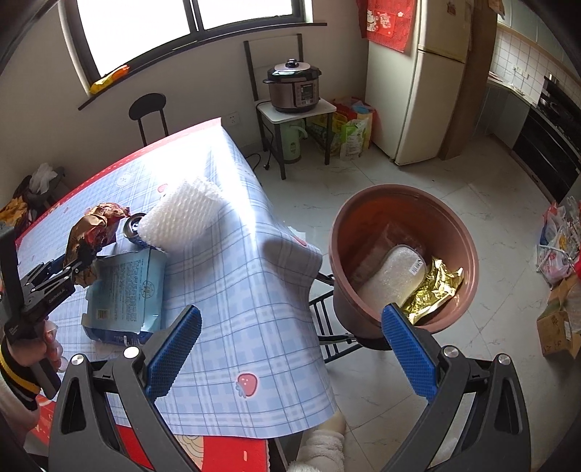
* **the surface at (244, 74) depth value:** 107.1 cm
* **the surface at (206, 313) depth value:** 23.9 cm
* **the surface at (350, 244) depth value:** 40.5 cm
